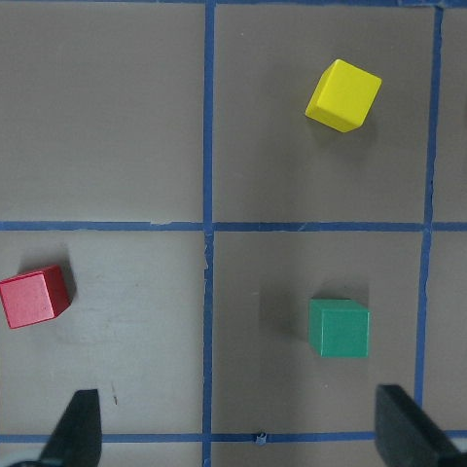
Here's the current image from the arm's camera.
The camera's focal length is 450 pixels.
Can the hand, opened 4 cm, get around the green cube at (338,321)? No.
